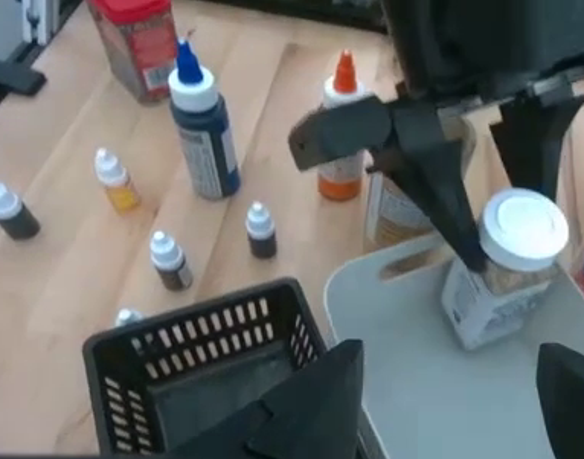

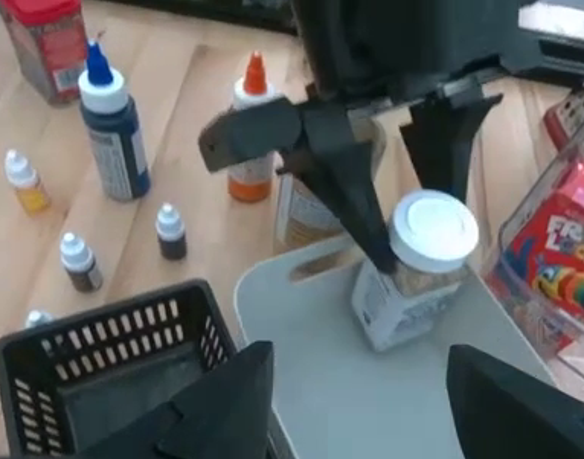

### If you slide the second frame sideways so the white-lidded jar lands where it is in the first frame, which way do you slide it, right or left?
right

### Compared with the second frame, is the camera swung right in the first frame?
no

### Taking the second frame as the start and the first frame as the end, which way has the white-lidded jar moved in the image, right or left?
right

